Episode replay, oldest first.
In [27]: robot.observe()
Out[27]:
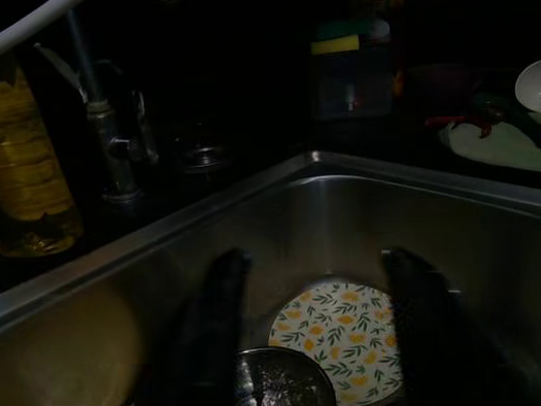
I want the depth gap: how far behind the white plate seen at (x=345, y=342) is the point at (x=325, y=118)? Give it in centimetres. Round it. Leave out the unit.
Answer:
16
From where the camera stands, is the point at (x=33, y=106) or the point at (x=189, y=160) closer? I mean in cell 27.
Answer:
point at (x=33, y=106)
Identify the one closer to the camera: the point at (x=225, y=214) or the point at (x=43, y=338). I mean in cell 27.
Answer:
point at (x=43, y=338)
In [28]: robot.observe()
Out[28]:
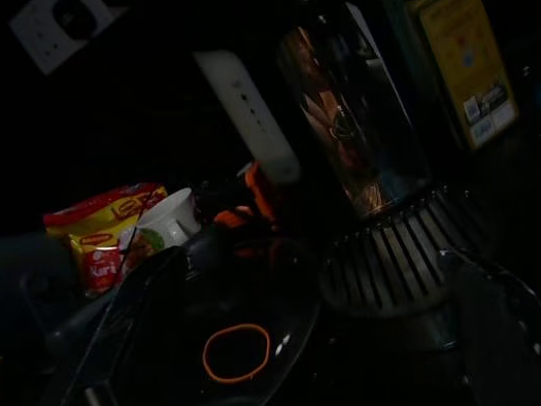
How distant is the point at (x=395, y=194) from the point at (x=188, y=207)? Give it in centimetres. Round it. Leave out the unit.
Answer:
28
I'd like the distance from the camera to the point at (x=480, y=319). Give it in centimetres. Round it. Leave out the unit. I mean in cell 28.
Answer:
8
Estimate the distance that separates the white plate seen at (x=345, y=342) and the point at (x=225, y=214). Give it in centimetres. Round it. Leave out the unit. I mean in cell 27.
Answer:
22
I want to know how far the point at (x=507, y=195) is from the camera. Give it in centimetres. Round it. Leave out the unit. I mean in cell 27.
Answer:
40
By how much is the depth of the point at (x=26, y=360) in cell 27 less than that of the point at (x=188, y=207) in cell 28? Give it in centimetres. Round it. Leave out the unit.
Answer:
15
